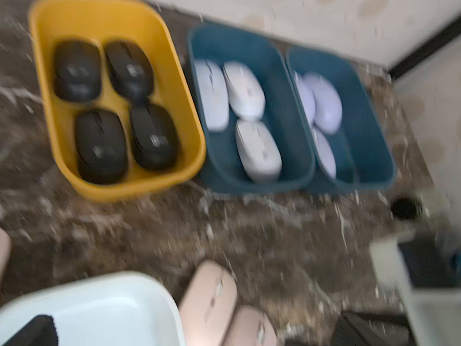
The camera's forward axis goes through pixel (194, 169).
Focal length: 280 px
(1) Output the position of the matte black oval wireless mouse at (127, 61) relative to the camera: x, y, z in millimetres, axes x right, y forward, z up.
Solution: -86, 375, 138
